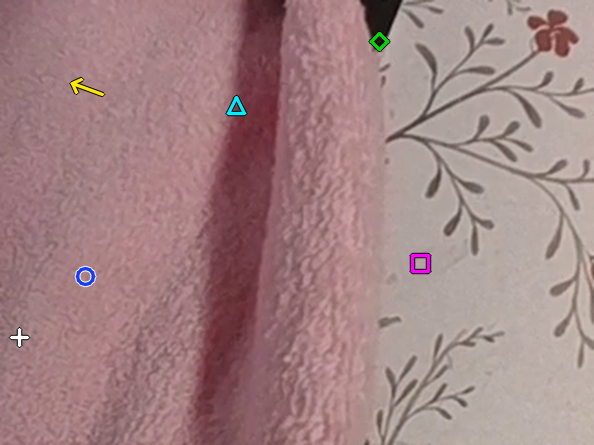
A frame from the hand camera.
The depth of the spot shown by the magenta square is 6 in.
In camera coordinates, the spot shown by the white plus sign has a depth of 5 in.
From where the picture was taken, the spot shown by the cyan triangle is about 6 in away.
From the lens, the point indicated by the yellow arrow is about 6 in away.
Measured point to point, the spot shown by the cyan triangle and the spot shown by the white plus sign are 3 in apart.
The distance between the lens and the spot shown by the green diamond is 6 in.
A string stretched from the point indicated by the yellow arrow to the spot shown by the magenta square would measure 4 in.
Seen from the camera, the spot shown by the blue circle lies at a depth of 5 in.
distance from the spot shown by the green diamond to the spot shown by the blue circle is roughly 4 in
